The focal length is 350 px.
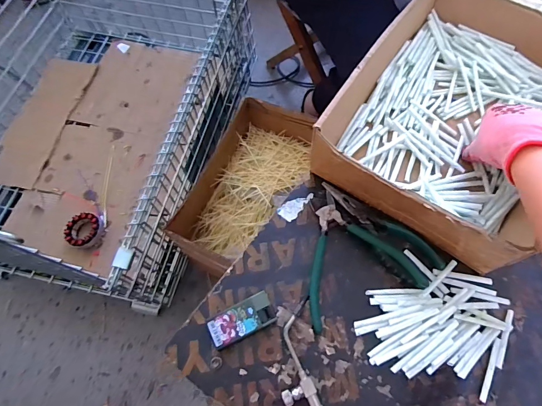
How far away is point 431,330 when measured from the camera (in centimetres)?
35.0

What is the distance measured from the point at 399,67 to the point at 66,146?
0.938m

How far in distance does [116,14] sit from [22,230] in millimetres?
730

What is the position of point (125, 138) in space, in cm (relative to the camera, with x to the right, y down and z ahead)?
(-40.6, -18.2, 101.1)

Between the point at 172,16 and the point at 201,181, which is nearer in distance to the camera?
the point at 201,181

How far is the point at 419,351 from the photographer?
0.347 m

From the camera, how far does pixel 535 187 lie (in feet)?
0.910

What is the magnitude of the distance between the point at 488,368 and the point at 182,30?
3.664 ft

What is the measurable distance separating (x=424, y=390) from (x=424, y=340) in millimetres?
46

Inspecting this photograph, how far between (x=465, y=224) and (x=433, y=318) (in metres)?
0.107

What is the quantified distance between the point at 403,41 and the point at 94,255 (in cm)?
82.4

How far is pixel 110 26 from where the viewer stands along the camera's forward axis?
3.866ft

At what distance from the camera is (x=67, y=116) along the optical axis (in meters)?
1.052

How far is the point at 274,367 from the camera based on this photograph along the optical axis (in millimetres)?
353

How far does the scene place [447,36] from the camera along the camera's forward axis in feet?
1.584

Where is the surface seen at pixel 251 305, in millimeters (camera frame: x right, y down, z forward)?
(-20, 107, 368)

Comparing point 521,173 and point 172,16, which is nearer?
point 521,173

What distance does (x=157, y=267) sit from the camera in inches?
30.86

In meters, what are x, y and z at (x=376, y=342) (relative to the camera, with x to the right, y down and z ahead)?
(0.109, 0.144, 0.356)

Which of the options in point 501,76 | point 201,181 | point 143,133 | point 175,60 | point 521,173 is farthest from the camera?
point 175,60

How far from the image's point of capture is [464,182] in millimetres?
417

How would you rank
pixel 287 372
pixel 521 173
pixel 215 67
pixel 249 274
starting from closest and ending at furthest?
pixel 521 173
pixel 287 372
pixel 249 274
pixel 215 67

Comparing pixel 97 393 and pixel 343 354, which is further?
pixel 97 393
